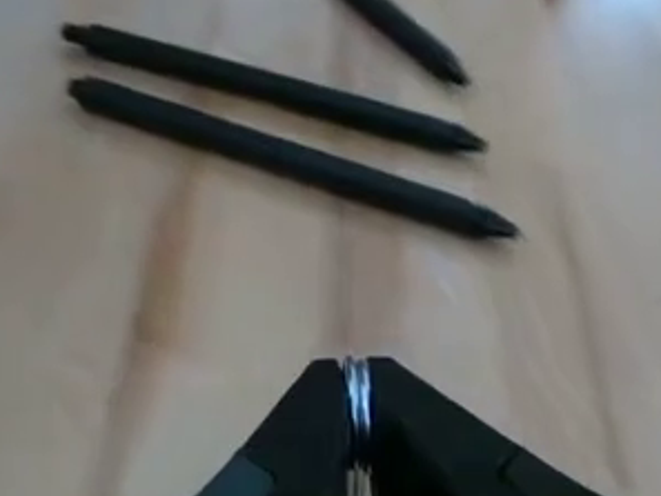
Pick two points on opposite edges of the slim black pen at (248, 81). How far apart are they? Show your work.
Physical size ≈ 14.2 cm
Opposite edges: (62, 30), (485, 148)
Apparent size = √((485 − 62)² + (148 − 30)²) = 439 px
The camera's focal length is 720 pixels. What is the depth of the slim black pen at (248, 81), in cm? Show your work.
Distance = focal length × physical size / apparent size = 720 × 14.2 / 439 = 23.3 cm
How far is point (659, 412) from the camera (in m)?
0.173
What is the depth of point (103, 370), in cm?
16.2
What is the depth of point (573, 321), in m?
0.189
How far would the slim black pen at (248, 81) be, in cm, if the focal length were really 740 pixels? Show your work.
Distance = focal length × physical size / apparent size = 740 × 14.2 / 439 = 23.9 cm
